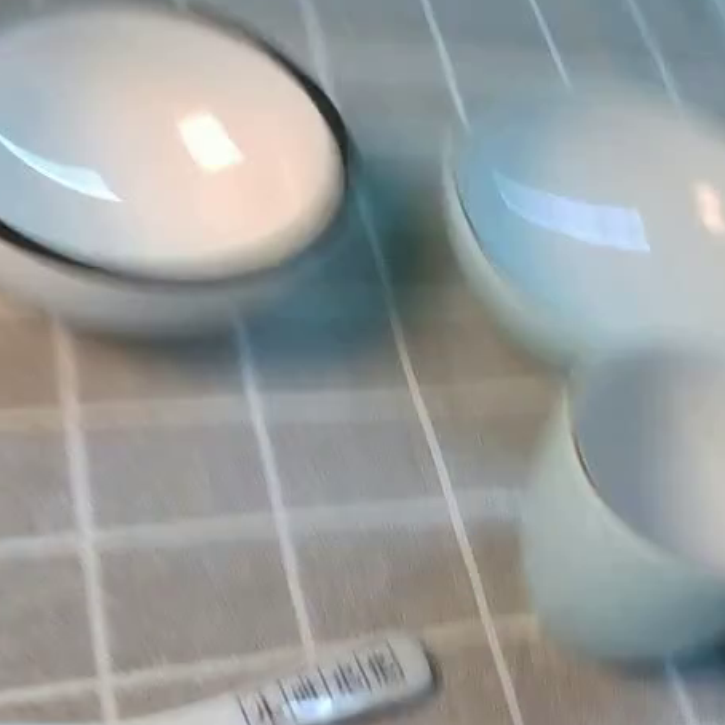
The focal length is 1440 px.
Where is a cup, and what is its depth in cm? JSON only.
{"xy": [684, 494], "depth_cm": 37.4}
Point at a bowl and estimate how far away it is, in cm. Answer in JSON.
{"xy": [131, 142], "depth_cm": 41.1}
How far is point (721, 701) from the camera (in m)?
0.386
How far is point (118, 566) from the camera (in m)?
0.351
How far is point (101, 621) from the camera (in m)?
0.341
